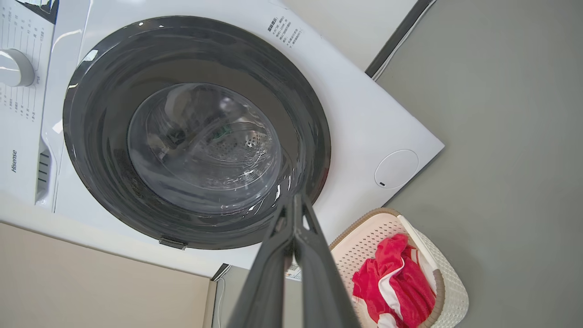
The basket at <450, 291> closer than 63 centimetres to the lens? Yes
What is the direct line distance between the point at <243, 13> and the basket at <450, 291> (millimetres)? 530 millimetres
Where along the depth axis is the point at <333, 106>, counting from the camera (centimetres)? 44.2 centimetres
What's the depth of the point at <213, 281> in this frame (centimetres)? 164.1 centimetres
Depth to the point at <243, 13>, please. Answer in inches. 13.7 inches
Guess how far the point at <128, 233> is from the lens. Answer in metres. 0.572 metres
